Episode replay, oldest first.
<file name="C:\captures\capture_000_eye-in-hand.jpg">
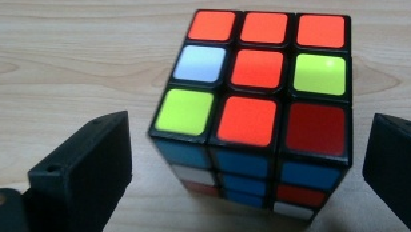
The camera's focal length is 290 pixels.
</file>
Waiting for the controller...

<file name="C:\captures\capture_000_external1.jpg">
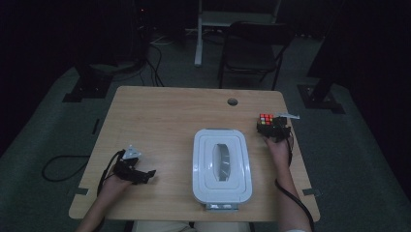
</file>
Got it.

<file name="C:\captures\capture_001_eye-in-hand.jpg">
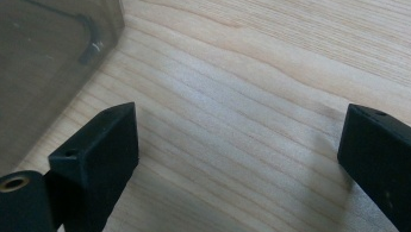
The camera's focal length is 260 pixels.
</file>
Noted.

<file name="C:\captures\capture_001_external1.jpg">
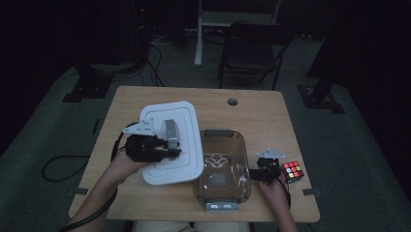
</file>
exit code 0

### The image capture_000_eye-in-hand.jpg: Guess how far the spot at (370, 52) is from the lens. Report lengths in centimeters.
15.5 centimetres

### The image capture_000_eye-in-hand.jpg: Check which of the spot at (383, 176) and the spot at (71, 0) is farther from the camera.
the spot at (71, 0)

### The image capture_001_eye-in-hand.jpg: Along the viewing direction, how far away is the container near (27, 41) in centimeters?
13.1 centimetres

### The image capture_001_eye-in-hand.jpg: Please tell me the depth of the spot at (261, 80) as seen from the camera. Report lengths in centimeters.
11.8 centimetres

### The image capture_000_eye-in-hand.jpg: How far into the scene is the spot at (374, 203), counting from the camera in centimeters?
11.5 centimetres

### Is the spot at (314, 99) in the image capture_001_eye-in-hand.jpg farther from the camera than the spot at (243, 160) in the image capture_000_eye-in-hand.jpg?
yes

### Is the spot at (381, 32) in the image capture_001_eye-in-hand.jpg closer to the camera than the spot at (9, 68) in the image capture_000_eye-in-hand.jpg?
yes

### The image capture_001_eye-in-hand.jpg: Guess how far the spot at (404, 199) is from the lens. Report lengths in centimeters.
6.4 centimetres

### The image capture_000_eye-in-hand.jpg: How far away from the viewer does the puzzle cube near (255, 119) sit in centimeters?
8.6 centimetres

